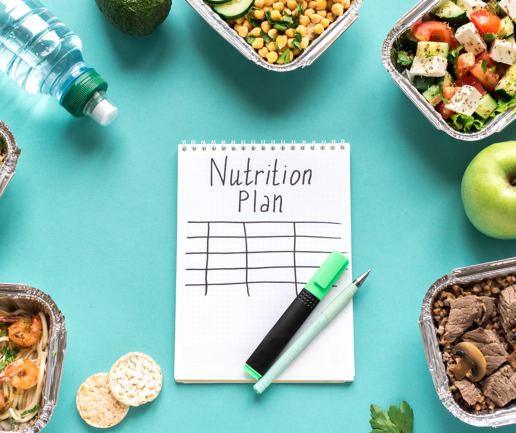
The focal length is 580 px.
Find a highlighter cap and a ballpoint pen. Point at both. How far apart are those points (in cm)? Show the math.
Highlighter cap: at (327, 274), depth ≈ 49.6 cm
Ballpoint pen: at (310, 333), depth ≈ 49.4 cm
Difference in the image plane ≈ 5.2 cm
Depth difference = 49.6 - 49.4 = 0.2 cm
Total distance = √(difference in the image plane² + depth difference²) = √(5.2² + 0.2²) = 5.2 cm
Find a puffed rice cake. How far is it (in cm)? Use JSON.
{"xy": [99, 402], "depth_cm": 49.0}
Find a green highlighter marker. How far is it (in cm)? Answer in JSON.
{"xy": [295, 315], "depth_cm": 49.4}
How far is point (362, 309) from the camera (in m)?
0.51
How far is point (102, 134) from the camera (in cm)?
52.2
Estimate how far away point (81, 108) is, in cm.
49.7
